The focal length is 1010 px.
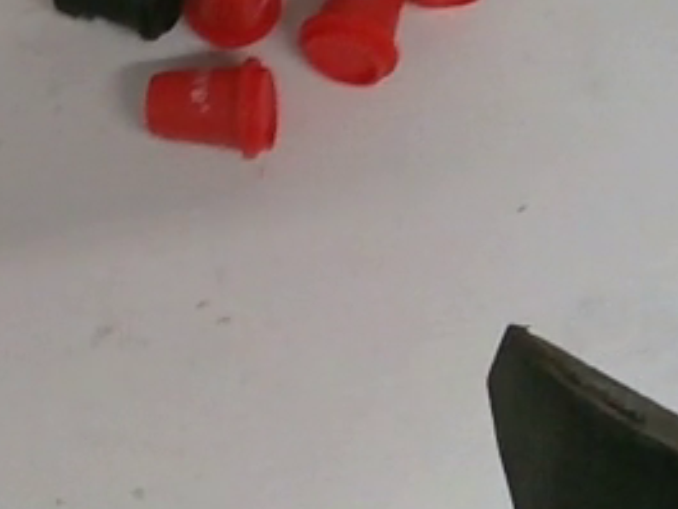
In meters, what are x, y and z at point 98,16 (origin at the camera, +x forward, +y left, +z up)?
(0.361, 0.089, 0.089)

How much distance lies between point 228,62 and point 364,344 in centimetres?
11.6

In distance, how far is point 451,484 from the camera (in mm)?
364

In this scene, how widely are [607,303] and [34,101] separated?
223 mm

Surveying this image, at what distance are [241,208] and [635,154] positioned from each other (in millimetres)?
144

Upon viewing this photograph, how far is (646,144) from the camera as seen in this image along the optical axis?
388mm

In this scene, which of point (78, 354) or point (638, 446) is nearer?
point (638, 446)

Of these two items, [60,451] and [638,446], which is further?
[60,451]

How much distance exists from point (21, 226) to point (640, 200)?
0.226 m

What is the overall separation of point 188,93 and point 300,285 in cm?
8.1

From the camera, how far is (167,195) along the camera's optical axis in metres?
0.370

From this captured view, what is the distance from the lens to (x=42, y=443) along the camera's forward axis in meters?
0.353

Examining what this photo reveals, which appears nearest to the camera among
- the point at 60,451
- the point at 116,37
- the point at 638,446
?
the point at 638,446

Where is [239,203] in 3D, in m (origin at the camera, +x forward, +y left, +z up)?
(0.372, 0.038, 0.019)

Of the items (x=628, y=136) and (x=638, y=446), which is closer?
(x=638, y=446)

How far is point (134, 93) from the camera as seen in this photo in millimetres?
375

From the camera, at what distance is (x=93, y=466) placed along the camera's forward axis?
13.94 inches

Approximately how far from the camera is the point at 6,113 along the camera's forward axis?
0.370 m

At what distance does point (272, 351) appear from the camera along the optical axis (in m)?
0.365

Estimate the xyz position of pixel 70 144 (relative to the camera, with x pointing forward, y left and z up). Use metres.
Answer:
(0.370, 0.102, 0.042)

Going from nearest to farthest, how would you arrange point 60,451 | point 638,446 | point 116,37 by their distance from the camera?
point 638,446
point 60,451
point 116,37

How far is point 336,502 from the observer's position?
1.180 ft

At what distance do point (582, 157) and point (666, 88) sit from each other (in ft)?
0.135
